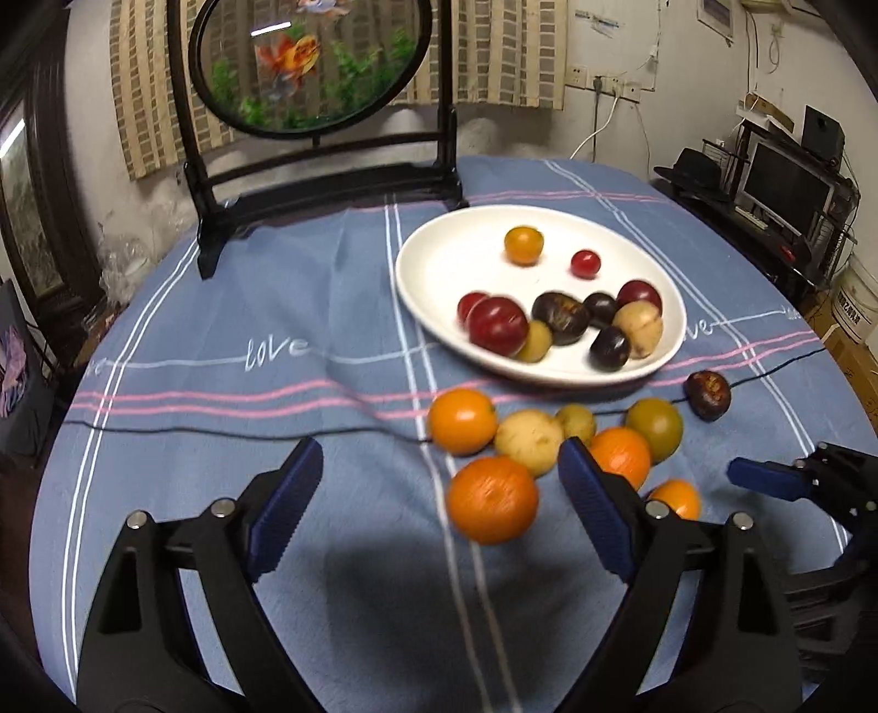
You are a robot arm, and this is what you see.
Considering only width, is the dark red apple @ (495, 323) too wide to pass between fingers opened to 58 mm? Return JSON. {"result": false}
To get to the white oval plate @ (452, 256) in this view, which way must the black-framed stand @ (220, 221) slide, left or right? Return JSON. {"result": "right"}
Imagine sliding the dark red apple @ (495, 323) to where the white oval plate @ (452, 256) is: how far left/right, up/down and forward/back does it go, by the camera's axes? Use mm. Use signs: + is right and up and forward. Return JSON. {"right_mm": -19, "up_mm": 74, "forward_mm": 121}
